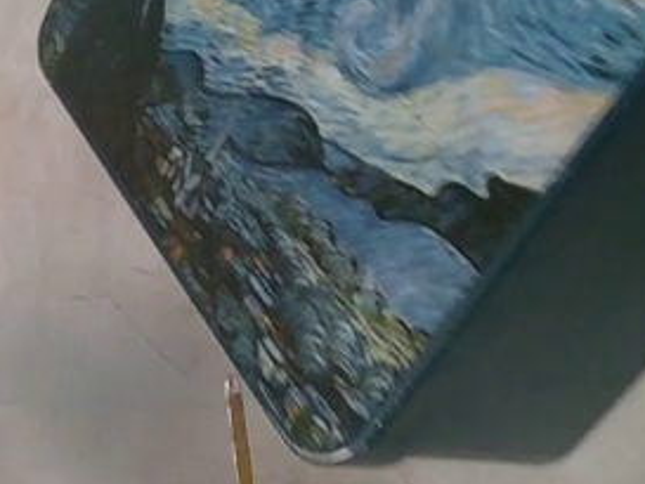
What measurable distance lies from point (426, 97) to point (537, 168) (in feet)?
0.088

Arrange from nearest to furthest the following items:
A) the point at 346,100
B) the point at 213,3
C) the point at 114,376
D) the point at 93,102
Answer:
the point at 346,100
the point at 213,3
the point at 93,102
the point at 114,376

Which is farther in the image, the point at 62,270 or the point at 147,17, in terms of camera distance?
the point at 62,270

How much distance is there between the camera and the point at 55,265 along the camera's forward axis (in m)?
0.382

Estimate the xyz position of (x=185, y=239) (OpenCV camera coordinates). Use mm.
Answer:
(-30, 0, 202)

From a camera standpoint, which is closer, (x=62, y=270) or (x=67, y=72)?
(x=67, y=72)

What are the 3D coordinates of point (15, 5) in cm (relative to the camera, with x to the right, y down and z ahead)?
(-15.2, -11.6, 45.4)

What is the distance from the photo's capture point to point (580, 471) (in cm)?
21.0

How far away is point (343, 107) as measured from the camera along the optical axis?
176mm

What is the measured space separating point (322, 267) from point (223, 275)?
1.11 inches

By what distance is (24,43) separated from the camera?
44.0cm

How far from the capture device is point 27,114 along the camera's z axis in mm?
425

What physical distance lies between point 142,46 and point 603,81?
0.125m

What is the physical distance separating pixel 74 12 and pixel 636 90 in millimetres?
170

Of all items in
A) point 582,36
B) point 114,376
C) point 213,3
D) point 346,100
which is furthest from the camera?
point 114,376

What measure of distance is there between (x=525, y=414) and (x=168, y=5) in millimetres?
125

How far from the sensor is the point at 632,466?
0.202 metres

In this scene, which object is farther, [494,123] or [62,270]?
[62,270]

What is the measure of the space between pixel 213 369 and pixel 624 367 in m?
0.144

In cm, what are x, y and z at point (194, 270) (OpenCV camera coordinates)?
(-2.8, 0.6, 19.8)

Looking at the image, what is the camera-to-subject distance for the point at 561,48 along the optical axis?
0.480 feet

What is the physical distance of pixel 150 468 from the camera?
314mm

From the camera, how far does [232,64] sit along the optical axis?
20.1 cm
